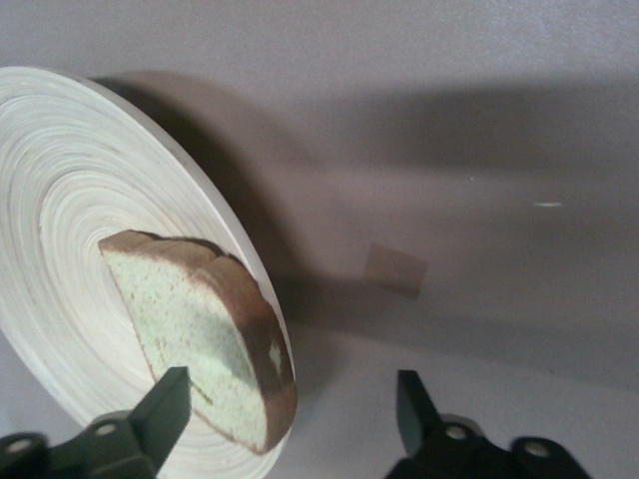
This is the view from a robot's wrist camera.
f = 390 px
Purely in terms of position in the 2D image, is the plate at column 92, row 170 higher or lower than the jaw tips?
The plate at column 92, row 170 is higher in the 2D image.
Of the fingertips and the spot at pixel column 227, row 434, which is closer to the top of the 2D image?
The fingertips are nearer the top of the 2D image than the spot at pixel column 227, row 434.
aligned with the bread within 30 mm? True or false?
False
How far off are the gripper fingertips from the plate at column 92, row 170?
About 178 mm from the plate.
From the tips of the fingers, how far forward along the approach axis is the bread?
15 mm.
